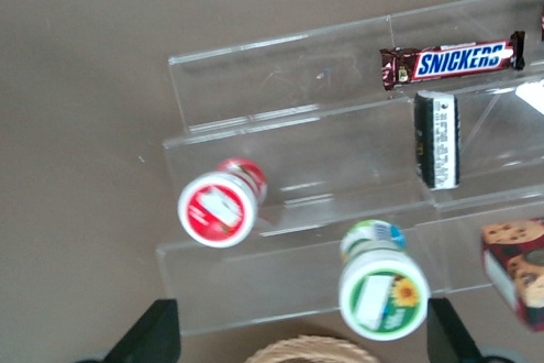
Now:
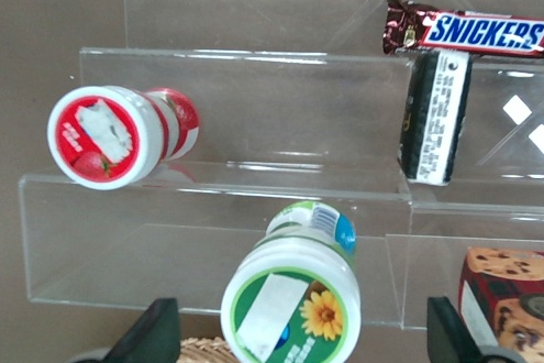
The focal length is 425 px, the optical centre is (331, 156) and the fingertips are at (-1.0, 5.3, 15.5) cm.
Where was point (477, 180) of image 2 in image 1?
[478, 174]
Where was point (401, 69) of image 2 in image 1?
[404, 105]
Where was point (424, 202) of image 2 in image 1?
[445, 202]
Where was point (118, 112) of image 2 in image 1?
[226, 192]
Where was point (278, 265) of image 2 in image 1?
[371, 270]
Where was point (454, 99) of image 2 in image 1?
[450, 128]
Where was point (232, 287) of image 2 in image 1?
[345, 291]
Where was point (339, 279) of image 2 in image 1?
[410, 270]
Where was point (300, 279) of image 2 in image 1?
[386, 275]
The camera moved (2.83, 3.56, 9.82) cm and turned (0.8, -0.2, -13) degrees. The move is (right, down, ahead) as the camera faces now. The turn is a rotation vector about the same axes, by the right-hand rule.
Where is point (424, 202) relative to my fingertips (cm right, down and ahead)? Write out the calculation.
In image 1: (445, 202)
Lens distortion: small
With the camera's turn undone = (445, 202) rotated by (-0.8, 0.2, 13) degrees = (433, 233)
Disparity in y = 233 - 202 = 31 px
Pixels from centre = 233 - 156 = 77 px
Depth = (focal length · move down - pixels from centre · move ahead) / disparity = (425 · 3.56 - 77 · 9.82) / 31 = (1513 - 756.14) / 31 = 756.86 / 31 = 24.4 cm
Right of the camera = (x - centre x) · depth / focal length = (424 - 331) · 24.4 / 425 = 5.3 cm
Down from the camera = (y - centre y) · depth / focal length = (202 - 156) · 24.4 / 425 = 2.6 cm
Offset = (right, down, depth) - fingertips = (5.3, 2.6, 24.4) - (-1.0, 5.3, 15.5) = (6.3, -2.7, 8.9) cm
Between the fingers? no
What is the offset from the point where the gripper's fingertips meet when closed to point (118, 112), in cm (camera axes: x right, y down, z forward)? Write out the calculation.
In image 1: (226, 192)
Lens distortion: small
With the camera's turn undone = (226, 192) rotated by (-0.8, 0.2, 13) degrees = (221, 174)
Disparity in x = 221 - 118 = 103 px
Pixels from centre = 221 - 331 = -110 px
Depth = (focal length · move right - pixels from centre · move ahead) / disparity = (425 · 2.83 - (-110) · 9.82) / 103 = (1202.75 - (-1080.2)) / 103 = 2282.95 / 103 = 22.2 cm
Right of the camera = (x - centre x) · depth / focal length = (118 - 331) · 22.2 / 425 = -11.1 cm
Down from the camera = (y - centre y) · depth / focal length = (112 - 156) · 22.2 / 425 = -2.3 cm
Offset = (right, down, depth) - fingertips = (-11.1, -2.3, 22.2) - (-1.0, 5.3, 15.5) = (-10.1, -7.6, 6.7) cm
Between the fingers? no
